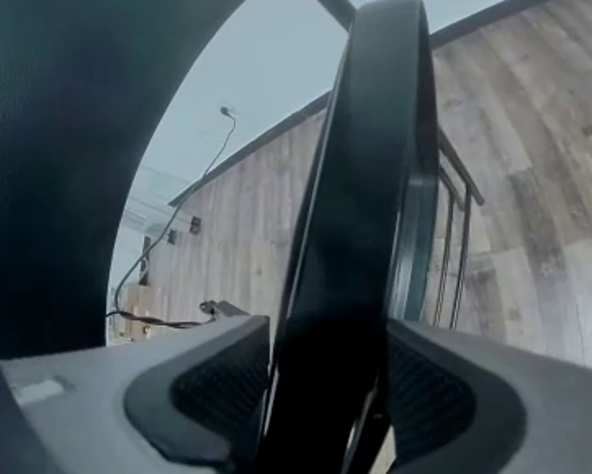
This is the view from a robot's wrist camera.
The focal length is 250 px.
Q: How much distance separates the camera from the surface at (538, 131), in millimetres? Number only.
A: 497
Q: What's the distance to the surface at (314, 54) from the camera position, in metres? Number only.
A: 0.849
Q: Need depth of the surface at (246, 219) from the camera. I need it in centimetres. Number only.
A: 141.2
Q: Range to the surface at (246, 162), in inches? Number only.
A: 60.8
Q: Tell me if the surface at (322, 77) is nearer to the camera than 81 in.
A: Yes
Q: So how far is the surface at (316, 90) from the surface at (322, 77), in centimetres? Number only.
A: 8.1
